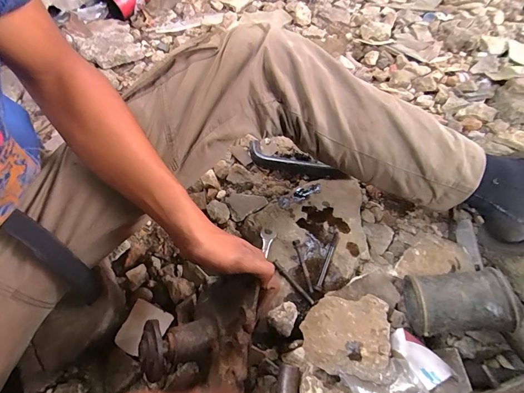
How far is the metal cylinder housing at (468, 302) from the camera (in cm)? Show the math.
Edge pixels: (403, 306), (519, 300)
Real size ≈ 15.8 cm
Apparent size = √((519 − 403)² + (306 − 300)²) = 116 px
Focal length ≈ 310 px
Distance from the camera = focal length × real size ÷ apparent size = 310 × 15.8 ÷ 116 = 42.2 cm
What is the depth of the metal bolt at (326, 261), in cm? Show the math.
Edge pixels: (337, 231), (317, 291)
Real size ≈ 10.1 cm
Apparent size = √((337 − 317)² + (291 − 231)²) = 63 px
Distance from the camera = focal length × real size ÷ apparent size = 310 × 10.1 ÷ 63 = 49.7 cm
